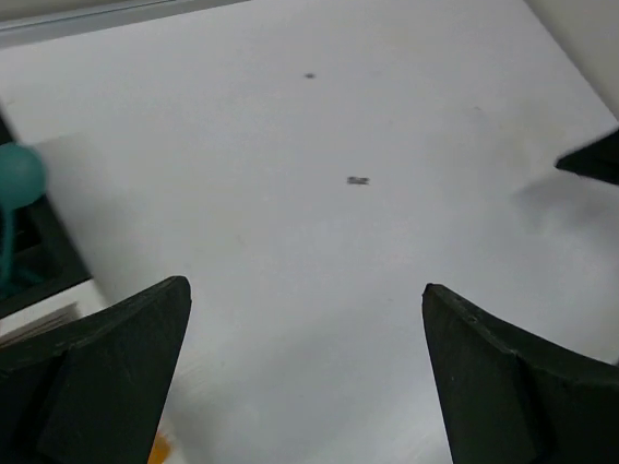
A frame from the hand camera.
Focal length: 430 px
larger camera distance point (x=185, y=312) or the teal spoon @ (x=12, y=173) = the teal spoon @ (x=12, y=173)
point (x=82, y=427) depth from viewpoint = 8.5 cm
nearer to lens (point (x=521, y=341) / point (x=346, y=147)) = point (x=521, y=341)
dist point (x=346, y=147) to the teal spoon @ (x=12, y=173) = 37.9 cm
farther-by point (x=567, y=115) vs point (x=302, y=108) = 15.8 cm
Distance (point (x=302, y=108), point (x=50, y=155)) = 30.1 cm
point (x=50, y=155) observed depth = 45.9 cm
